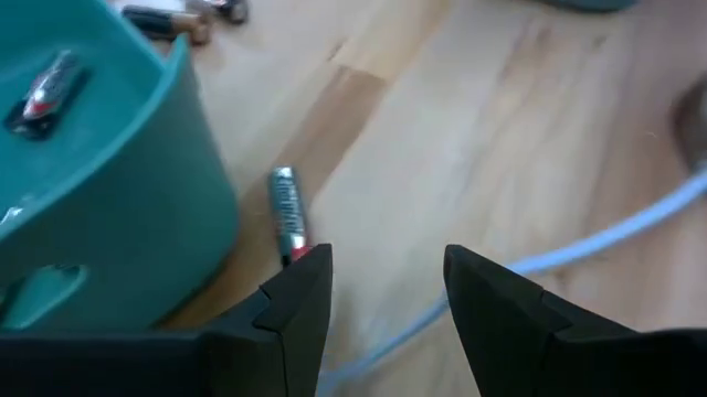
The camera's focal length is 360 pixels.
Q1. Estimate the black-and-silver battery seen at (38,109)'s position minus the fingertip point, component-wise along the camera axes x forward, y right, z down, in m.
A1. (0.057, -0.160, -0.063)

